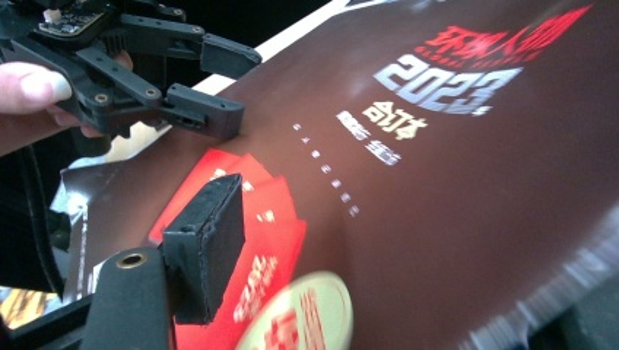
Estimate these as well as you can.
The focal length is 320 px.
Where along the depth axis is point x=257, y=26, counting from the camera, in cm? 117.5
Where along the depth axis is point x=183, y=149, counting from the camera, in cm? 19.8
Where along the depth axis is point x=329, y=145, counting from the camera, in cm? 15.5
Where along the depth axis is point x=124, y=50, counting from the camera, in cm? 19.7
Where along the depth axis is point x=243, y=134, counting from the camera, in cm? 18.4
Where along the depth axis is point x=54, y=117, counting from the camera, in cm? 19.8
